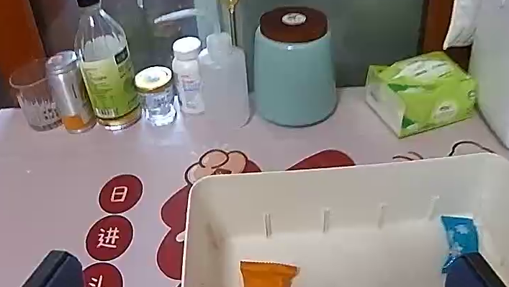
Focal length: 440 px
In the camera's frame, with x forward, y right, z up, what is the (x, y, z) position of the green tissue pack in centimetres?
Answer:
[54.2, 20.9, 5.3]
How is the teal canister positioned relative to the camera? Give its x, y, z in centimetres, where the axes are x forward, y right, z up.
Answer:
[53.9, 4.5, 8.2]
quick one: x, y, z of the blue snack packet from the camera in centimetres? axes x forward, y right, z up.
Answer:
[41.2, 20.4, -10.7]
